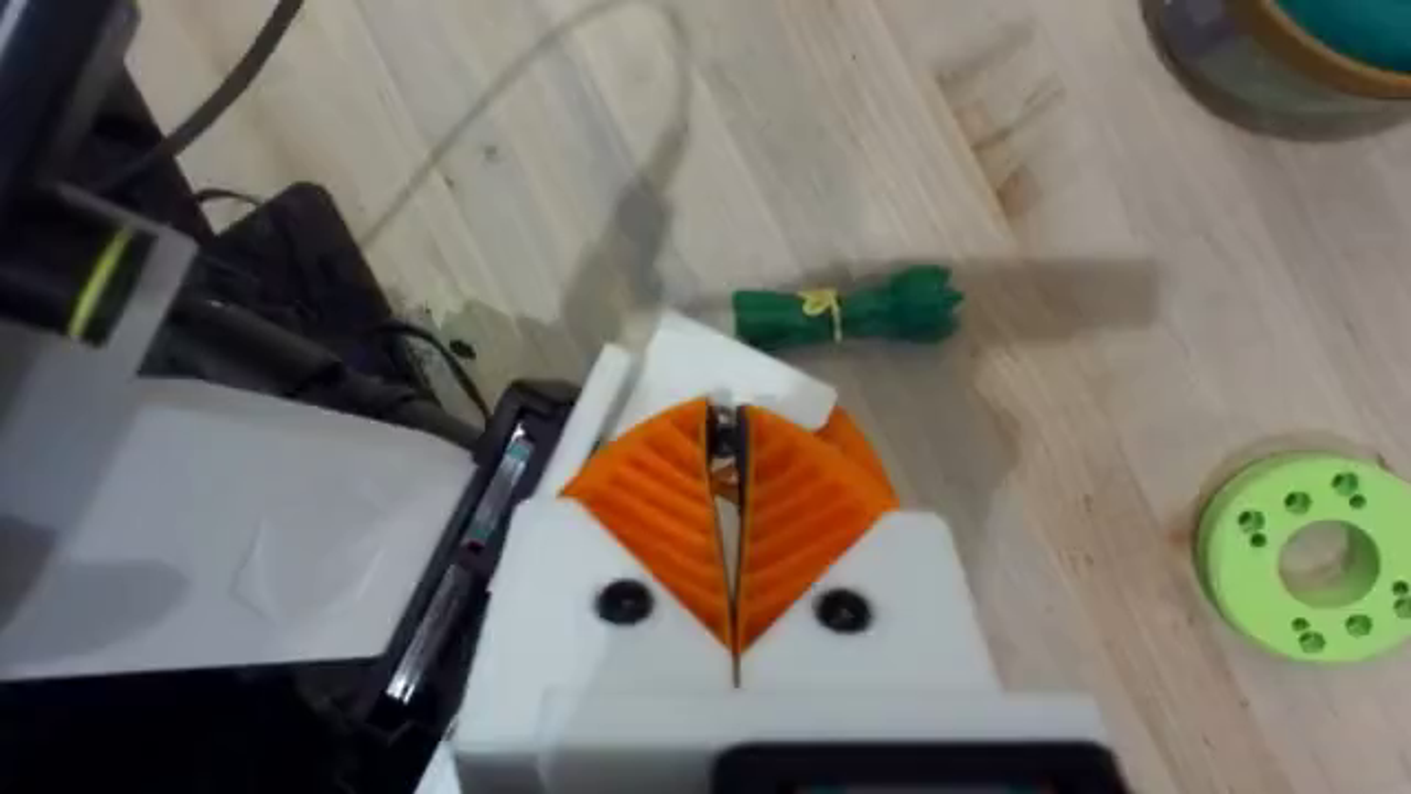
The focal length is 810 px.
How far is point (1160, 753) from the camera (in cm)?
37.4
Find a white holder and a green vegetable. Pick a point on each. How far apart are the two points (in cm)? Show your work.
White holder: pixel (706, 365), depth: about 22.1 cm
Green vegetable: pixel (849, 312), depth: about 35.2 cm
Offset across the image: about 6.7 cm
Depth offset = 35.2 - 22.1 = 13.1 cm
Total distance = sqrt(offset across the image^2 + depth offset^2) = sqrt(6.7^2 + 13.1^2) = 14.7 cm
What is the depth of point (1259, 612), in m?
0.339
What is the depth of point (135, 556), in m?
0.154
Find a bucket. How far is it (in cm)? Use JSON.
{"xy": [1301, 47], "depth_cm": 24.6}
